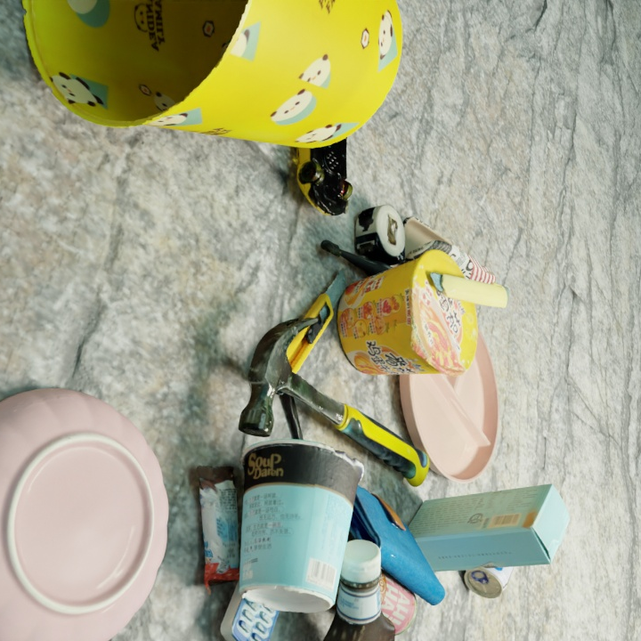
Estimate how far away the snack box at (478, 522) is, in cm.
89.7
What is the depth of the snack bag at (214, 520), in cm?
69.1
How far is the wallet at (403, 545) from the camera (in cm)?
83.4
